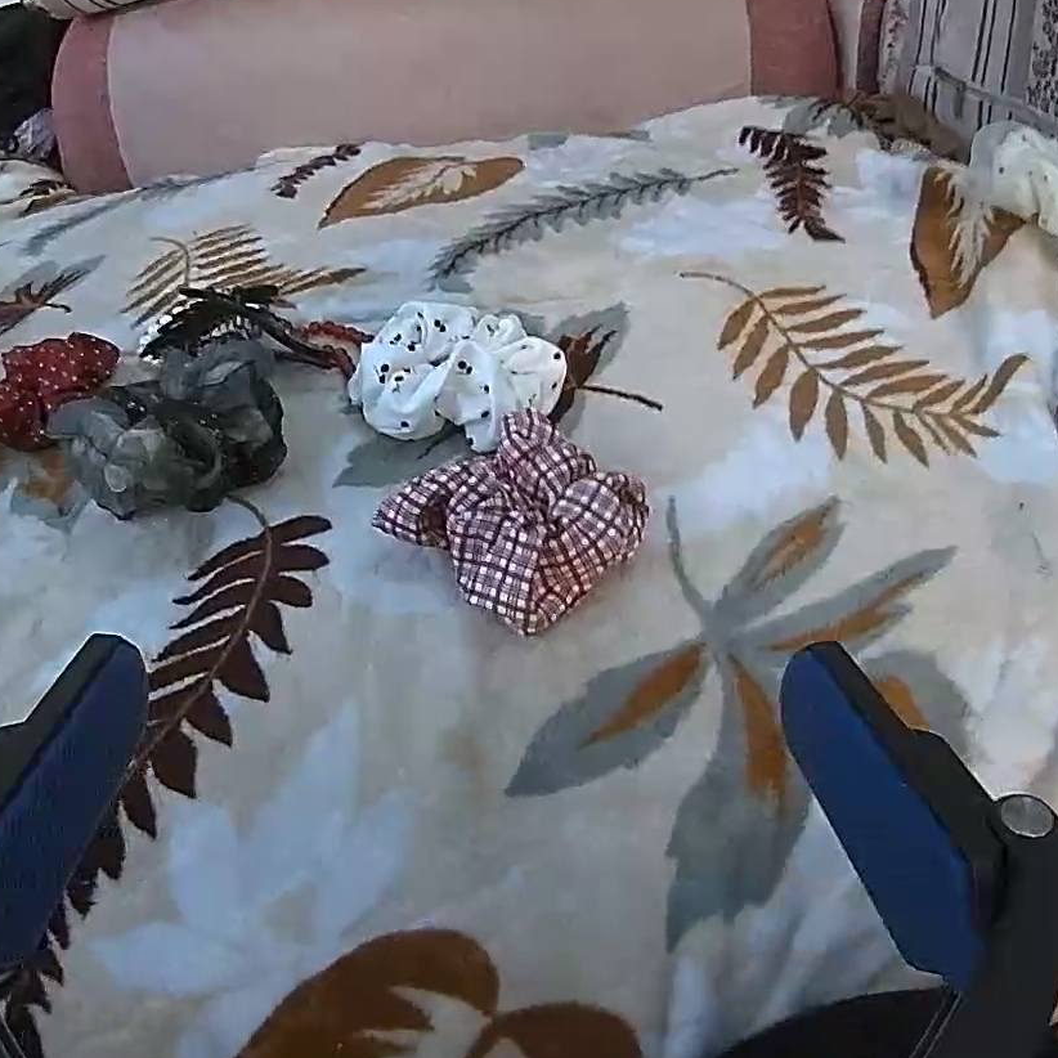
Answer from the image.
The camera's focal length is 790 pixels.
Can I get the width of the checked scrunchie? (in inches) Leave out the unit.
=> 2.5
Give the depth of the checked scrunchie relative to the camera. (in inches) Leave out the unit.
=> 10.1
